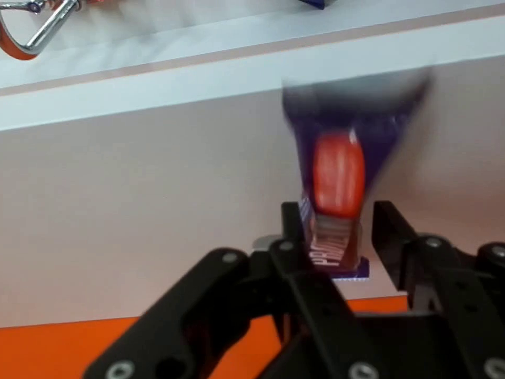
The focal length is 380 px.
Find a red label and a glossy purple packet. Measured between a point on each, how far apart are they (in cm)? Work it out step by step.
Red label: at (337, 159), depth ~ 14.8 cm
Glossy purple packet: at (349, 119), depth ~ 14.7 cm
Gap in the image plane ~ 1.6 cm
Depth gap = 14.8 - 14.7 = 0.1 cm
Straight-line distance = sqrt(gap in the image plane**2 + depth gap**2) = sqrt(1.6**2 + 0.1**2) = 1.6 cm
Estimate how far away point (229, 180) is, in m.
0.18
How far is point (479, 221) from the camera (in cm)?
19.5
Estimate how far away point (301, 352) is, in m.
0.08
